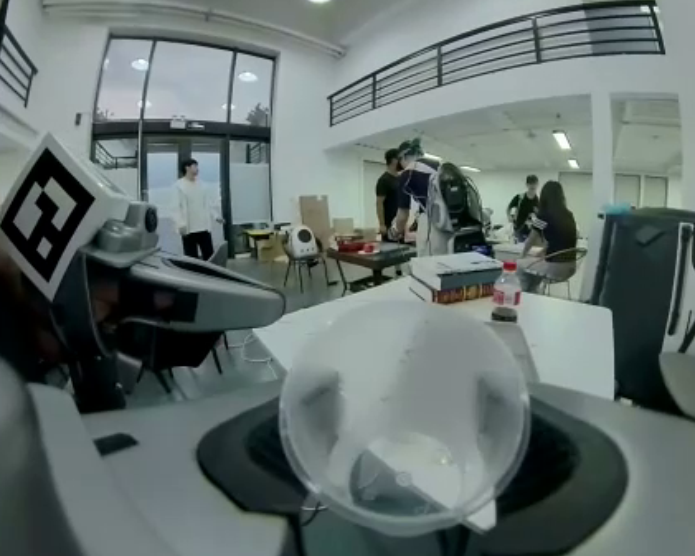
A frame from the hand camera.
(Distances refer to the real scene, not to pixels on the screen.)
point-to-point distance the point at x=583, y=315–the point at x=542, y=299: 14 cm.
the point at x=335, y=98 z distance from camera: 520 cm.
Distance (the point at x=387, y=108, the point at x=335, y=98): 201 cm.
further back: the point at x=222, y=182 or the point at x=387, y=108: The point at x=222, y=182.
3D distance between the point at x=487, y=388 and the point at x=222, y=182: 593 cm.
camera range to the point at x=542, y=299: 61 cm.
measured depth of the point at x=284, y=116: 498 cm.
